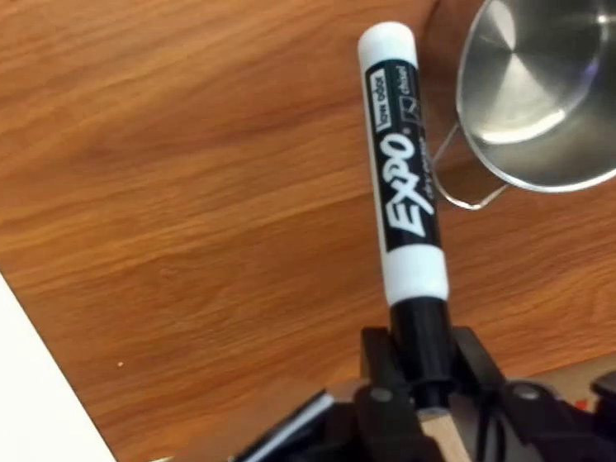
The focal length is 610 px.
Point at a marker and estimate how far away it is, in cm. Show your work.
Location: (406, 207)
Edge pixels: (377, 219), (436, 211)
Apparent span = √((436 − 377)² + (219 − 211)²) = 60 px
Actual span ≈ 1.6 cm
Distance from the camera = focal length × actual span ÷ apparent span = 610 × 1.6 ÷ 60 = 16.3 cm
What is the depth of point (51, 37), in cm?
26.7
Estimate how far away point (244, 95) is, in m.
0.285
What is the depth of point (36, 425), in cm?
123.7
